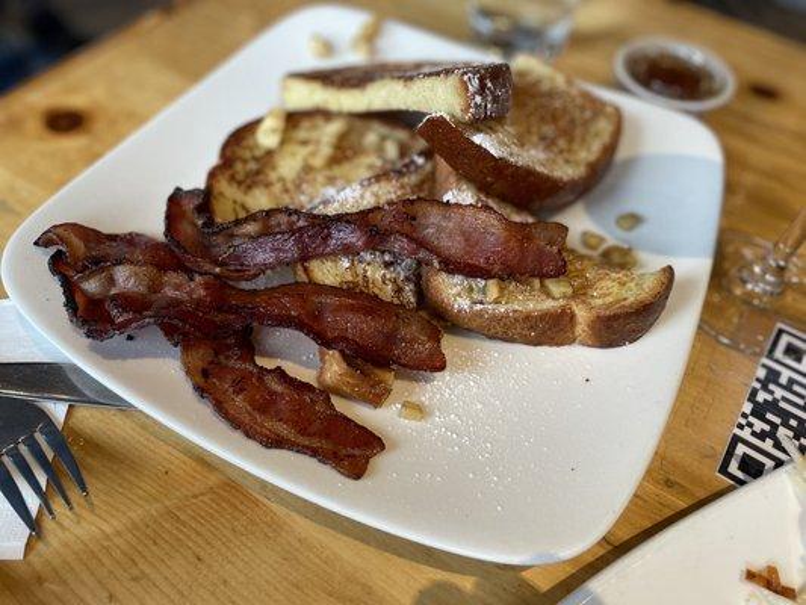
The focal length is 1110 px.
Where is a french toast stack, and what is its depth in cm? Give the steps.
Pixel: (443, 162)
Edge pixels: (244, 126), (670, 271)
Apparent size = sqrt((670 - 244)**2 + (271 - 126)**2) = 450 px
True size ~ 19.1 cm
Distance from the camera = focal length * true size / apparent size = 1110 * 19.1 / 450 = 47.1 cm
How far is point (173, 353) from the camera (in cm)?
42.3
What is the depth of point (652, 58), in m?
0.613
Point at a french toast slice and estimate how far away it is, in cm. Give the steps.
Pixel: (545, 301)
Edge pixels: (424, 268), (654, 322)
Apparent size = sqrt((654 - 424)**2 + (322 - 268)**2) = 236 px
True size ~ 9.2 cm
Distance from the camera = focal length * true size / apparent size = 1110 * 9.2 / 236 = 43.3 cm
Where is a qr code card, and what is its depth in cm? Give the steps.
Pixel: (770, 410)
Edge pixels: (743, 484), (797, 330)
Apparent size = sqrt((797 - 743)**2 + (484 - 330)**2) = 163 px
True size ~ 6.7 cm
Distance from the camera = focal length * true size / apparent size = 1110 * 6.7 / 163 = 45.6 cm
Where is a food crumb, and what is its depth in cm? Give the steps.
Pixel: (770, 581)
Edge pixels: (746, 569), (796, 595)
Apparent size = sqrt((796 - 746)**2 + (595 - 569)**2) = 56 px
True size ~ 2.0 cm
Distance from the camera = focal length * true size / apparent size = 1110 * 2.0 / 56 = 39.6 cm
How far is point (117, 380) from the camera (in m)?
0.408
